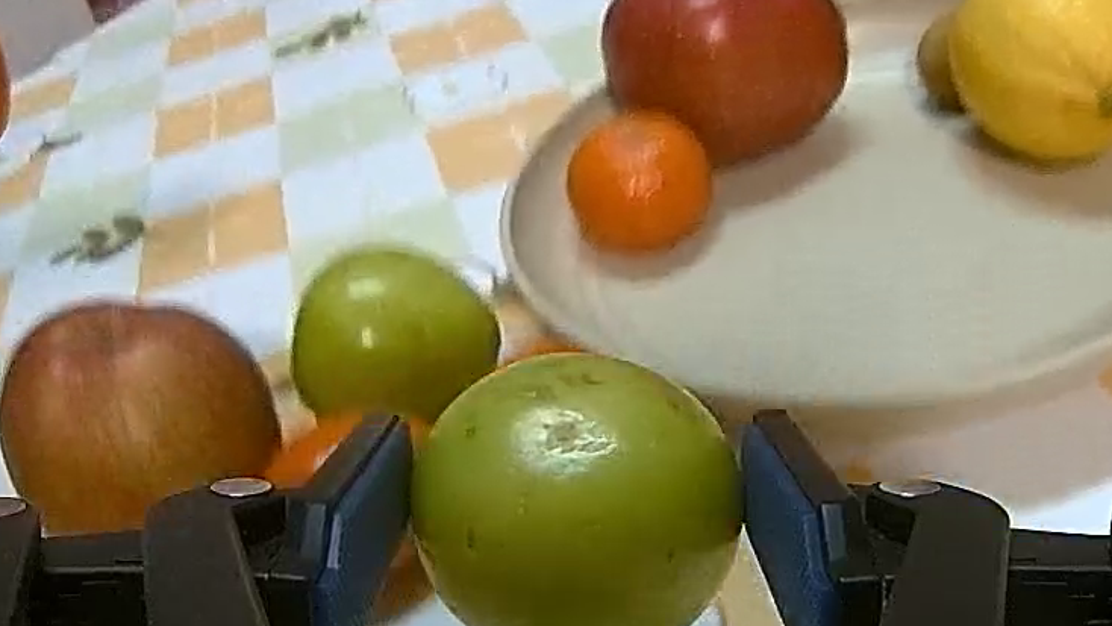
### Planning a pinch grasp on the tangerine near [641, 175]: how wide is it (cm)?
3.8 cm.

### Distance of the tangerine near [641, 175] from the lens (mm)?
291 mm.

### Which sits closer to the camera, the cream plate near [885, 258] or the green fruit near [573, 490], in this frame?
The green fruit.

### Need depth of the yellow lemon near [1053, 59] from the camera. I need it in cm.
26.4 cm.

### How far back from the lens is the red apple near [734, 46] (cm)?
30.0 cm.

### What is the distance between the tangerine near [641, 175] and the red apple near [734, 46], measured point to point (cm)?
4.4 cm.

